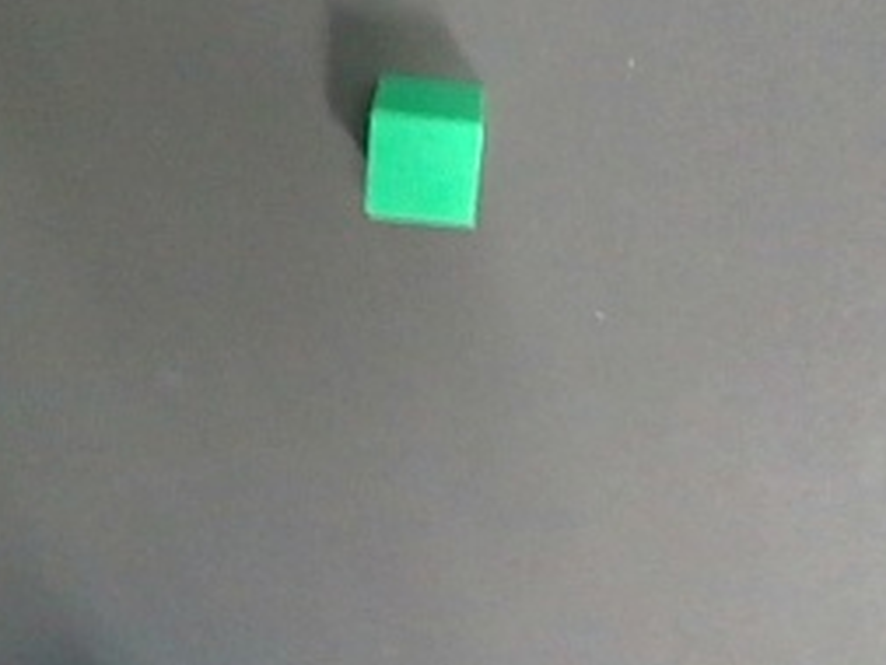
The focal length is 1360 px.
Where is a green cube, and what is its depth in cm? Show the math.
Pixel: (428, 124)
Opposite edges: (418, 221), (431, 78)
Size in the image = √((431 − 418)² + (221 − 78)²) = 144 px
Real size ≈ 4.8 cm
Distance from the camera = focal length × real size ÷ size in the image = 1360 × 4.8 ÷ 144 = 45.3 cm
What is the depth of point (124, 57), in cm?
44.5
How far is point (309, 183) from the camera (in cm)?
47.0
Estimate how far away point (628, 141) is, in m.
0.461
